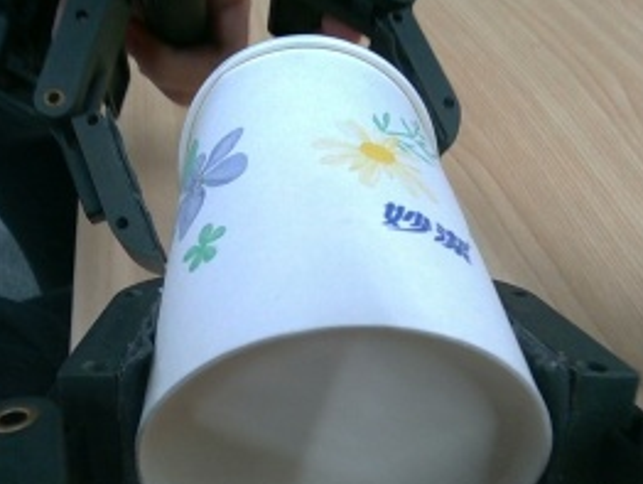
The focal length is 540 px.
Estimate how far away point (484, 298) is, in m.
0.07
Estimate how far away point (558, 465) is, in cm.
7.0
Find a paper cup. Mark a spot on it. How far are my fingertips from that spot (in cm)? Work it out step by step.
Where the fingertips would meet: at (313, 315), depth ≈ 11.2 cm
Paper cup: at (347, 431), depth ≈ 7.1 cm
Forward = object depth - fingertip depth = 7.1 - 11.2 = -4.1 cm
Right of the fingertips ≈ 0.1 cm
Down from the fingertips ≈ 1.3 cm
Distance = √(forward² + right² + down²) = √((-4.1)² + 0.1² + 1.3²) = 4.3 cm
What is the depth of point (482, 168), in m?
0.29
